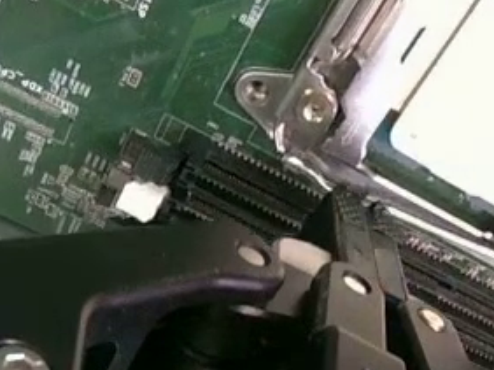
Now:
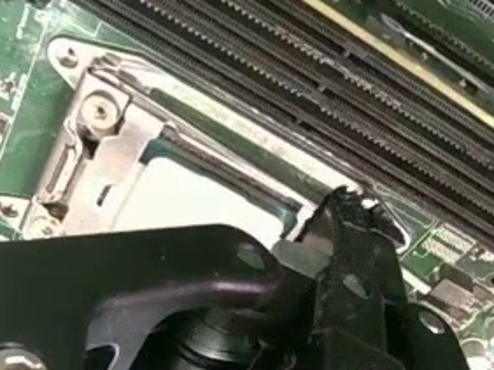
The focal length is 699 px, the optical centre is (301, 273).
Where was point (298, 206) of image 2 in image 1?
out of view
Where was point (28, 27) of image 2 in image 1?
out of view
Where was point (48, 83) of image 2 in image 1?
out of view
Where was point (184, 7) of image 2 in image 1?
out of view
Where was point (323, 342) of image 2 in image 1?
on the gripper
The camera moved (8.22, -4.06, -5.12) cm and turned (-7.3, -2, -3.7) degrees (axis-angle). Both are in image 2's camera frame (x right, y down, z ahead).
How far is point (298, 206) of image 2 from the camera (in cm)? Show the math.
Match in image 1: out of view, so can't triangulate
Depth: about 17.9 cm
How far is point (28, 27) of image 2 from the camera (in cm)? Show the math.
Match in image 1: out of view, so can't triangulate
Depth: about 16.1 cm
